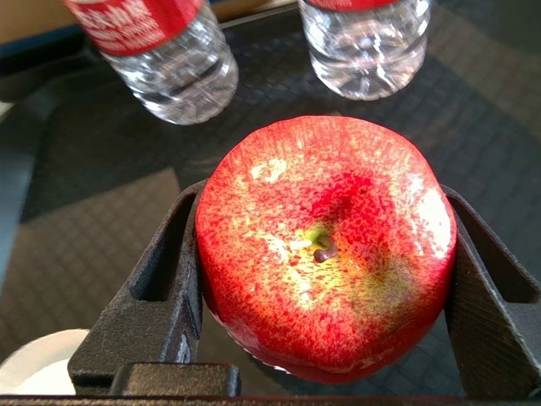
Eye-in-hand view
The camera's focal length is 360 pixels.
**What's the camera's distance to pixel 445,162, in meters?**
0.197 meters, roughly.

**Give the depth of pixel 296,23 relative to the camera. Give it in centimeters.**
The camera is 27.2 centimeters from pixel 296,23.

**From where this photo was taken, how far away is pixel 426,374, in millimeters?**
Depth: 150 millimeters.

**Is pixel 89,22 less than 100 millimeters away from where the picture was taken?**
No

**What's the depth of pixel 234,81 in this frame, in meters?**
0.253 meters from the camera.

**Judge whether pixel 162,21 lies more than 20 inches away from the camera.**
No

